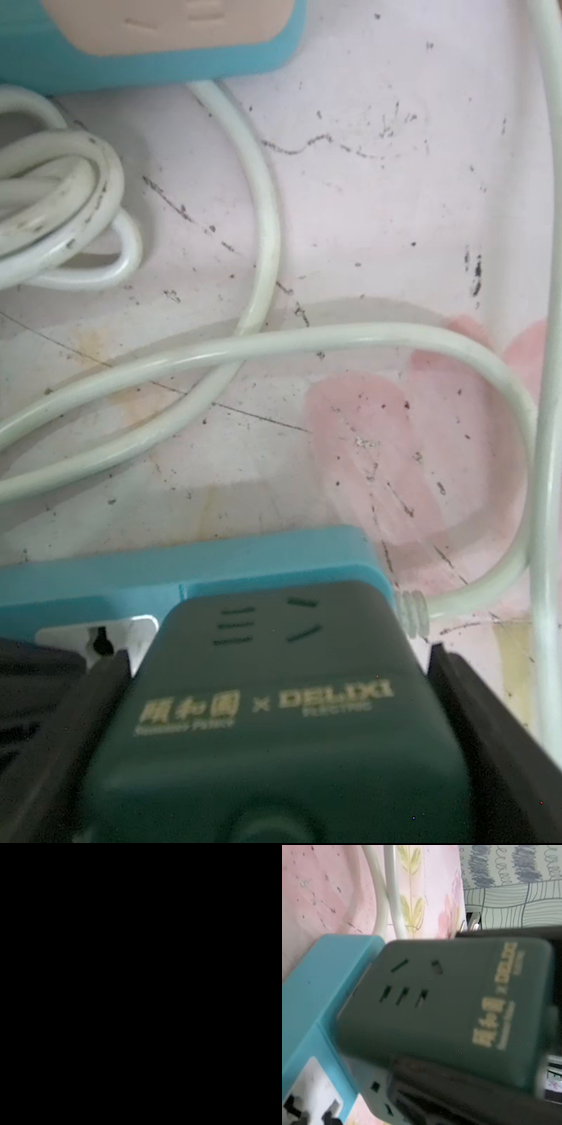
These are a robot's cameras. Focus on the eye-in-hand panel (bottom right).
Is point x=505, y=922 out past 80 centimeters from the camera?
No.
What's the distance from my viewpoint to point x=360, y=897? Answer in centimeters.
18.1 centimeters.
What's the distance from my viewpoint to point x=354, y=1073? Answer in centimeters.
10.6 centimeters.
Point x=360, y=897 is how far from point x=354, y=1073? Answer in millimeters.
114 millimeters.
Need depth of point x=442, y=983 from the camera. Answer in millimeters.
94 millimeters.
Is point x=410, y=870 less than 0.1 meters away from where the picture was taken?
No.
